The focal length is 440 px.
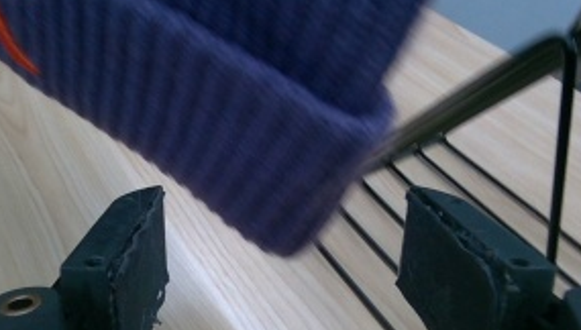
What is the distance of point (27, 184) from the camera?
0.956ft

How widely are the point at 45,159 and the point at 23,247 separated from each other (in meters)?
0.078

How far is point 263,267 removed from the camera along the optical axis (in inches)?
10.71

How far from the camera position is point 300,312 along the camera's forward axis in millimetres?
254

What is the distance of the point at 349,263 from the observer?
11.15 inches

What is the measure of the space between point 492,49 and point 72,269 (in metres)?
0.526

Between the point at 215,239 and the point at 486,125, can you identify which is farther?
the point at 486,125

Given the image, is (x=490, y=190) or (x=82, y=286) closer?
(x=82, y=286)

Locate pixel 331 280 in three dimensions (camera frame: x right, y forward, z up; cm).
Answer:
(2.5, 27.3, -7.1)

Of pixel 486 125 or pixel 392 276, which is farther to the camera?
pixel 486 125

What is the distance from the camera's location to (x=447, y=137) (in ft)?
1.277

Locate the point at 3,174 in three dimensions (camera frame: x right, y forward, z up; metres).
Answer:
(-0.204, 0.295, -0.006)

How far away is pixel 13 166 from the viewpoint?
30.1 cm

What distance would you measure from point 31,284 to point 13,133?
14.1cm

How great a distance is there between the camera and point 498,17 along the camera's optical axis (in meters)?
1.436

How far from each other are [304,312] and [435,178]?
0.518 ft

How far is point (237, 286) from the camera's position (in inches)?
10.25
